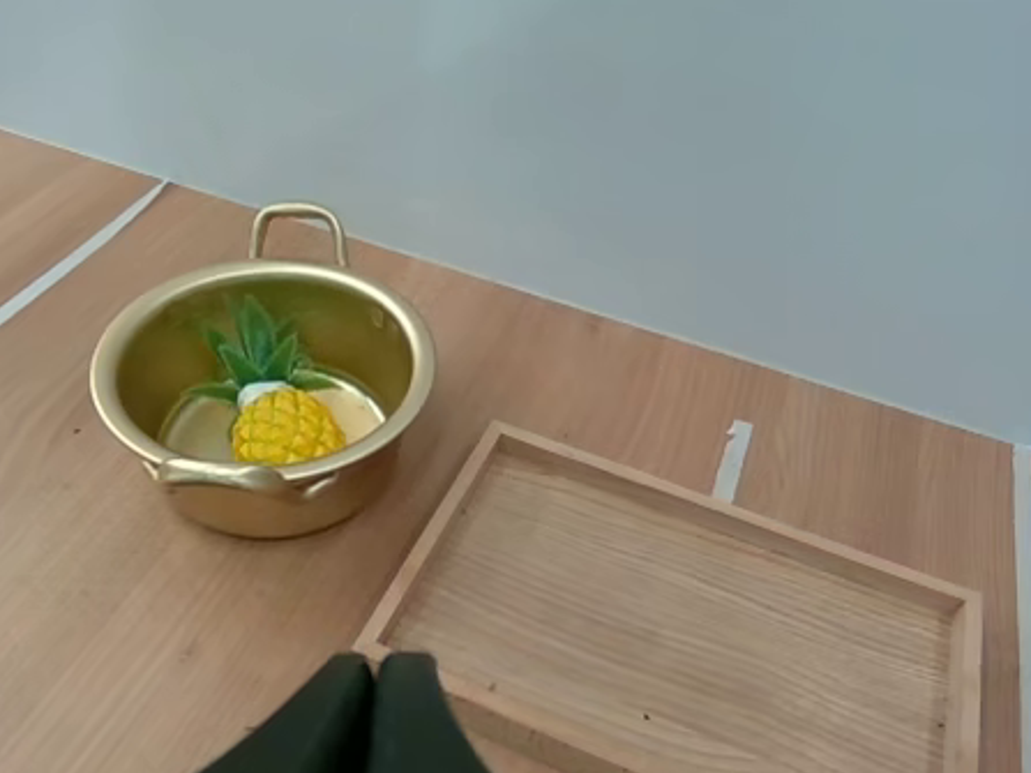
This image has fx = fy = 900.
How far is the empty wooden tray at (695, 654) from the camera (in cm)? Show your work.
True span ≈ 26.0 cm
Edge pixels: (421, 538), (978, 772)
Span in the image = √((978 - 421)² + (772 - 538)²) = 604 px
Distance = focal length · true span / span in the image = 900 · 26.0 / 604 = 38.7 cm
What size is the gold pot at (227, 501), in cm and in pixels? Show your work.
True span ≈ 15.9 cm
Edge pixels: (183, 275), (369, 499)
Span in the image = √((369 - 183)² + (499 - 275)²) = 291 px
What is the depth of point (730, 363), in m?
0.572
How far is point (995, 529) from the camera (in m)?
0.491
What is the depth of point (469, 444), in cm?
50.7
